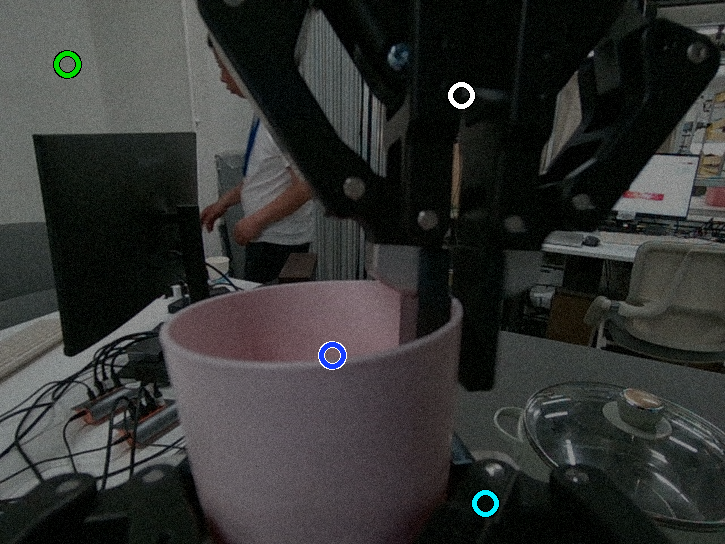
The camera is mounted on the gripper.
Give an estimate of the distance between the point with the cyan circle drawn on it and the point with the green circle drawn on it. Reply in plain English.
Somewhere around 267.2 centimetres.
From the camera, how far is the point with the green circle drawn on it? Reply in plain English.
Depth: 207.2 centimetres.
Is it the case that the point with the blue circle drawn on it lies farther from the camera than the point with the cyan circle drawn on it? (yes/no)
yes
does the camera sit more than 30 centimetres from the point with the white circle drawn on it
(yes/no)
no
